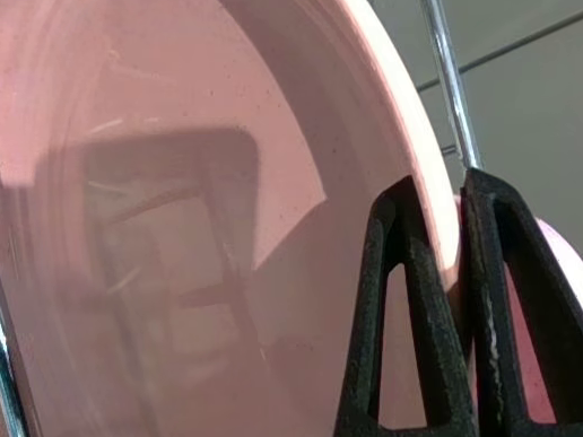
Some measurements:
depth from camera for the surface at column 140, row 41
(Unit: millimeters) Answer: 191 millimeters
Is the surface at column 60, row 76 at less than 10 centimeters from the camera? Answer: no
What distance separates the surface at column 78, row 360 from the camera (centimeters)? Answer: 22.3 centimeters
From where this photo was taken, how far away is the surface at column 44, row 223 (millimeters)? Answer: 221 millimeters
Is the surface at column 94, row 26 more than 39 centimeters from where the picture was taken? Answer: no
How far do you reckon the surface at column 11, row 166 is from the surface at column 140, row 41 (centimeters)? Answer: 5.9 centimeters
